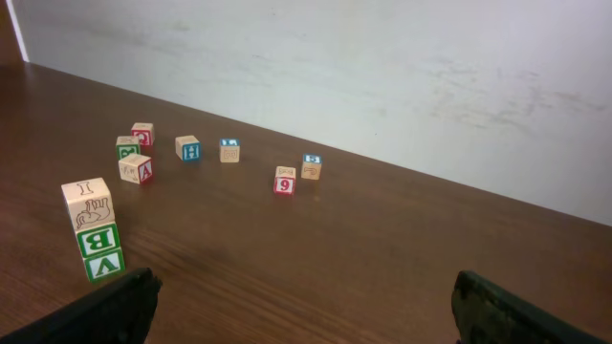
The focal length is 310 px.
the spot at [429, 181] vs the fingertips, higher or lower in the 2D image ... higher
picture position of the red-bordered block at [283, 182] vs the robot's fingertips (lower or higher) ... higher
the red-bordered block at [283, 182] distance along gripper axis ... 33.7cm
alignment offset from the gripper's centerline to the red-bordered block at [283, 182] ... left: 3.1cm, down: 13.5cm
